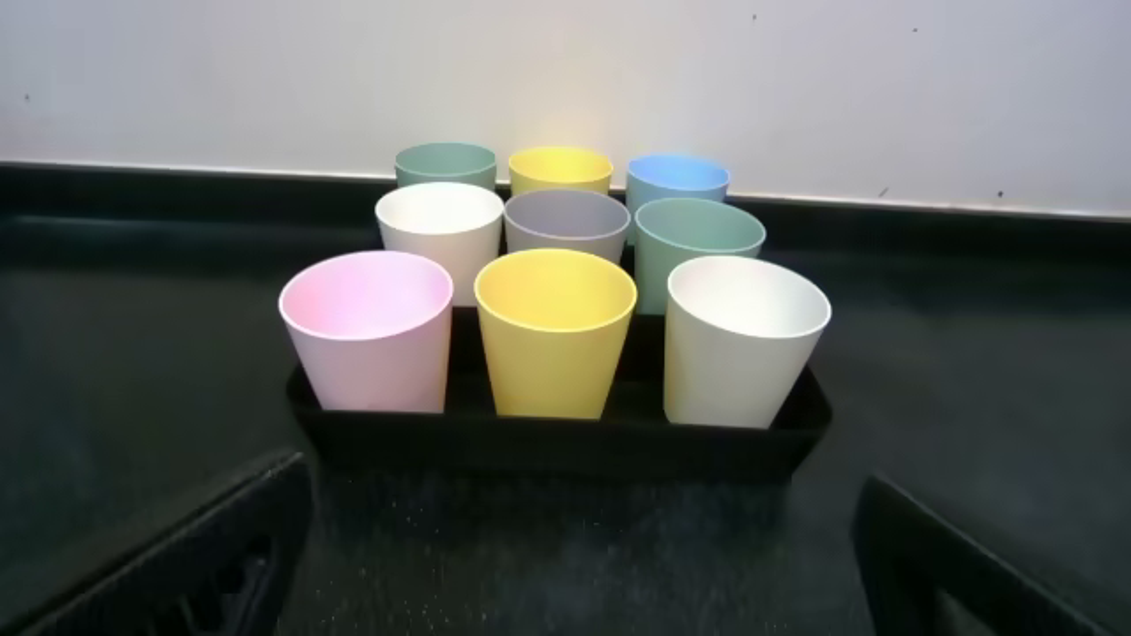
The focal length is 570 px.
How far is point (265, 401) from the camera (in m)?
0.337
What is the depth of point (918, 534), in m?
0.071
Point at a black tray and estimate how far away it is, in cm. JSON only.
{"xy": [626, 447], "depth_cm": 28.3}
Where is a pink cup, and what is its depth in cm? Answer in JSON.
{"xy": [366, 301], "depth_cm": 29.8}
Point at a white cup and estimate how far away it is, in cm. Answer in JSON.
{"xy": [748, 308], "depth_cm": 32.3}
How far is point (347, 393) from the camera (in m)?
0.259
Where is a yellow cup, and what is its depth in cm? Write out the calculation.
Pixel: (555, 294)
Opposite edges: (555, 249), (555, 416)
Apparent span = 416 - 249 = 167 px
True span ≈ 8.8 cm
Depth = focal length * true span / apparent span = 570 * 8.8 / 167 = 30.0 cm
